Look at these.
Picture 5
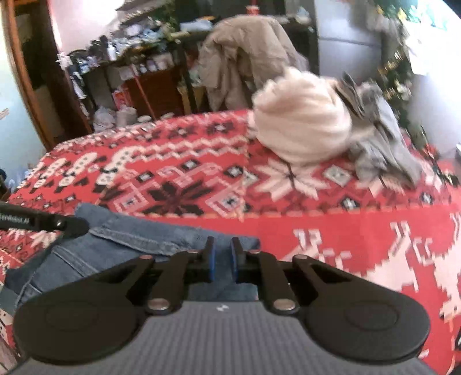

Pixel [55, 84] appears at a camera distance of 1.725 m.
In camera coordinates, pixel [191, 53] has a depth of 1.562 m.
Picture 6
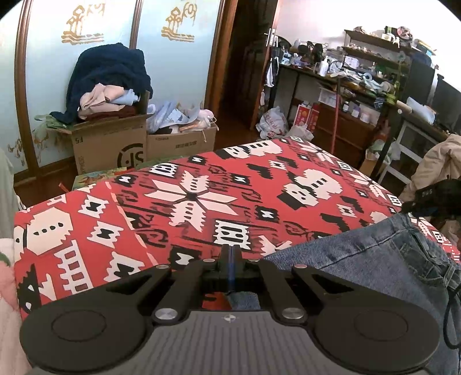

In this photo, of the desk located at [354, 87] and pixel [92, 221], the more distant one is the desk located at [354, 87].
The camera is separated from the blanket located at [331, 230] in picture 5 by 0.192 m.
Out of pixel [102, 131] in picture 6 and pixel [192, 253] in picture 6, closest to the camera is pixel [192, 253] in picture 6.
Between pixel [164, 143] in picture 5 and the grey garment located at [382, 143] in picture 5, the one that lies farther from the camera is pixel [164, 143] in picture 5.
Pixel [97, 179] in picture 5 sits 0.350 m from the camera.
